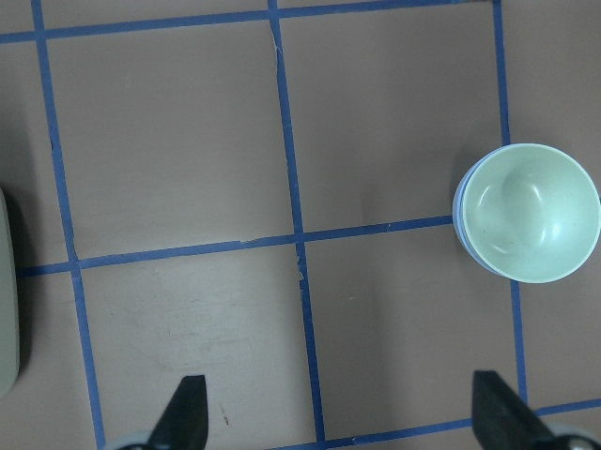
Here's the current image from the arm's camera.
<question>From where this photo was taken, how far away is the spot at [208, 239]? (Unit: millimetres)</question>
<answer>470 mm.</answer>
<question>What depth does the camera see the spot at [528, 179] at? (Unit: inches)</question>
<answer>18.5 in.</answer>
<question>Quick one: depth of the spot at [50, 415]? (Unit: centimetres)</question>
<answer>47.0 cm.</answer>
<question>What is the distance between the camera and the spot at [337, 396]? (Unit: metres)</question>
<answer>0.491 m.</answer>
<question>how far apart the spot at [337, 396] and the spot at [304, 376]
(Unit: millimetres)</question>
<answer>44 mm.</answer>
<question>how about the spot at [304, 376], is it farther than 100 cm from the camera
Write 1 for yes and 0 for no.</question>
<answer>0</answer>
